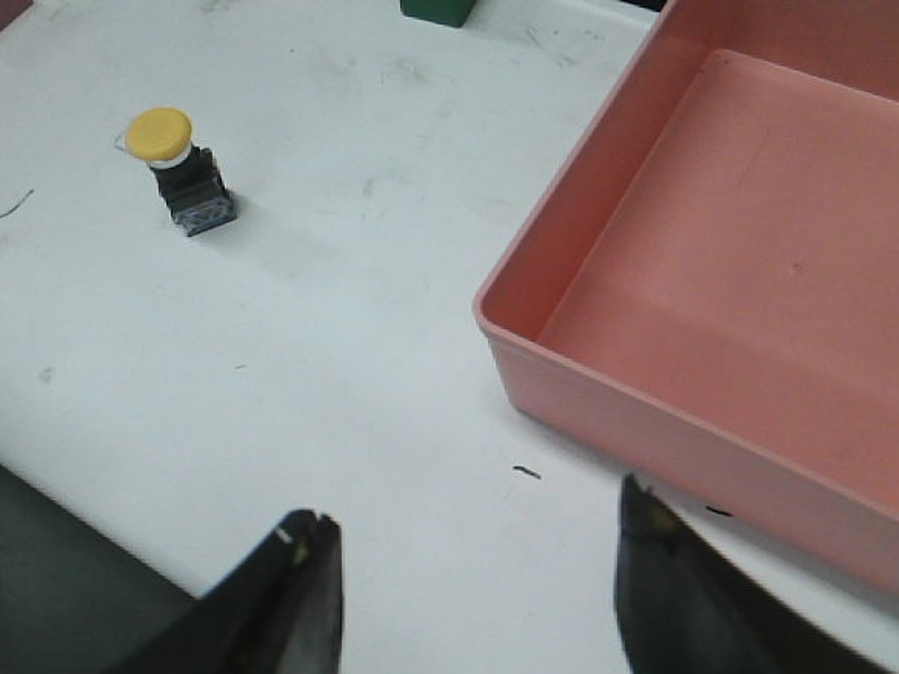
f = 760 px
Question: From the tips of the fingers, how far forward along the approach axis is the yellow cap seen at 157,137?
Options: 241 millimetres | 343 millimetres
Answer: 343 millimetres

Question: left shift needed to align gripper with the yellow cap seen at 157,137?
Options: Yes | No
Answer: Yes

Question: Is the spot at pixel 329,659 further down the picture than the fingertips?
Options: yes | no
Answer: yes

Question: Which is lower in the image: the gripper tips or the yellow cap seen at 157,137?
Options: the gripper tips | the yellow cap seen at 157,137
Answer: the gripper tips

